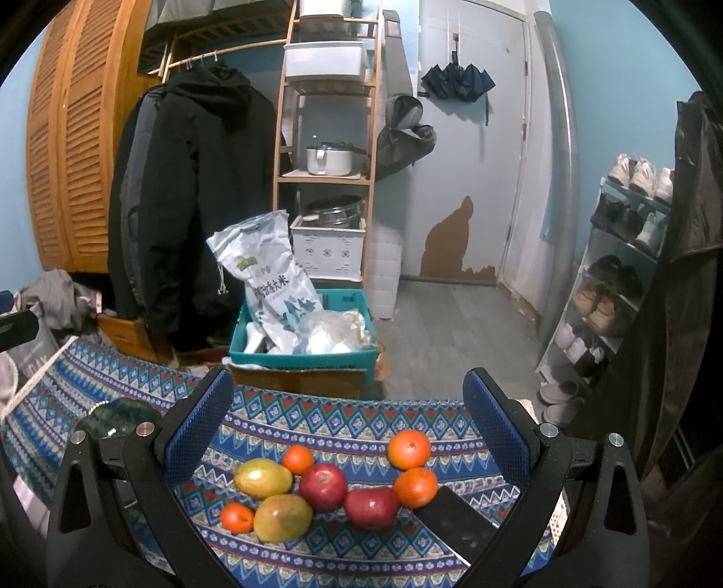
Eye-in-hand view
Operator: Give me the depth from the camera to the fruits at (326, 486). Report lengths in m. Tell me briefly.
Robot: Around 0.298 metres.
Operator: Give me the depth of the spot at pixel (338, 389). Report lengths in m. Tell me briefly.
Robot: Around 0.676 metres.
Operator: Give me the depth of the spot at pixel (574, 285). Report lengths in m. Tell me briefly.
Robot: Around 0.825 metres.
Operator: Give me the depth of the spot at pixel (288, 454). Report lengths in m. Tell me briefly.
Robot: Around 0.349 metres.
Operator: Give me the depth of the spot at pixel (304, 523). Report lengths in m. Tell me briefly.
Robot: Around 0.252 metres.
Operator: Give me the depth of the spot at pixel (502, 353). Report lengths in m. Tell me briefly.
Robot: Around 1.171 metres.
